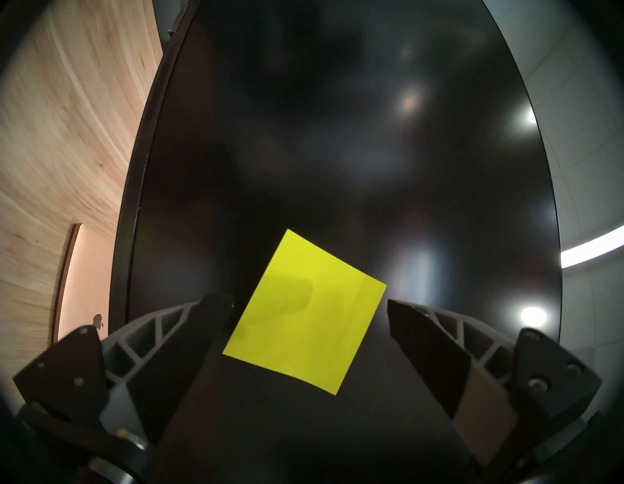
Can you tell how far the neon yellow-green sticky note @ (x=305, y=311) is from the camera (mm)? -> I'd say 145 millimetres.
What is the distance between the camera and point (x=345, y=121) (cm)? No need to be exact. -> That's 17 centimetres.
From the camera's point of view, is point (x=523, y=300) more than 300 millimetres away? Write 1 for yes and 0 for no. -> 0
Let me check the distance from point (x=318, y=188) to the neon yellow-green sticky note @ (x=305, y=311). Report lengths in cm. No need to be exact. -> About 8 centimetres.
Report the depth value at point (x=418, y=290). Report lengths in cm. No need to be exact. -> Its depth is about 15 centimetres.
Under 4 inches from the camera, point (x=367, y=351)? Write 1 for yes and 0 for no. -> 0
